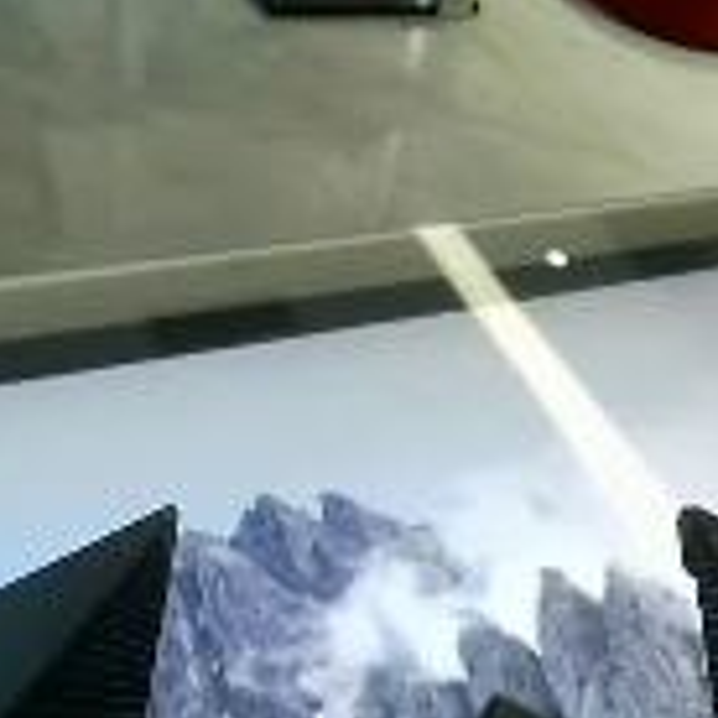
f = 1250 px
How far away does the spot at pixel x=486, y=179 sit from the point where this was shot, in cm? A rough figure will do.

The spot at pixel x=486, y=179 appears at a camera distance of 117cm.

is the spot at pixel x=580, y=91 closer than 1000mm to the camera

no

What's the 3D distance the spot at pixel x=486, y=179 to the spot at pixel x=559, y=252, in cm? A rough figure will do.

The estimated distance from the spot at pixel x=559, y=252 to the spot at pixel x=486, y=179 is 12cm.

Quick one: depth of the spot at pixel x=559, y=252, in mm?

The distance between the lens and the spot at pixel x=559, y=252 is 1092mm.

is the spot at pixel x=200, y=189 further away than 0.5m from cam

yes

